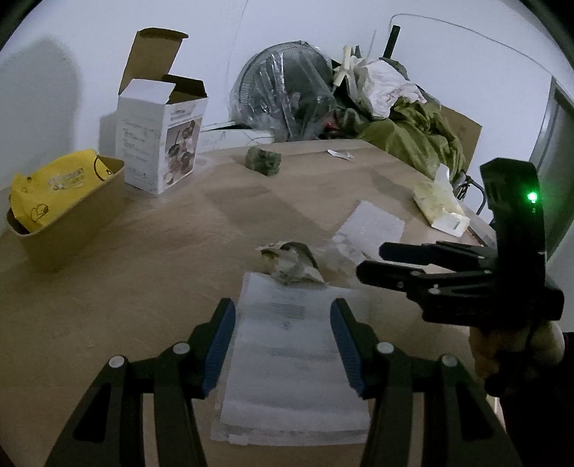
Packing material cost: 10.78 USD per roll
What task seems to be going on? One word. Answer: Picking
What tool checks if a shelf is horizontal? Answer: A spirit level
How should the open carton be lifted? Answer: Hold it by its sturdy sides rather than by the loose top flap.
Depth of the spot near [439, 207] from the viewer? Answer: 0.362 metres.
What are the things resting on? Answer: A brown tabletop
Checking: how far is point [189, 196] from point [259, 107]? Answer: 0.527 metres.
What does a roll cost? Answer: 10.78 USD
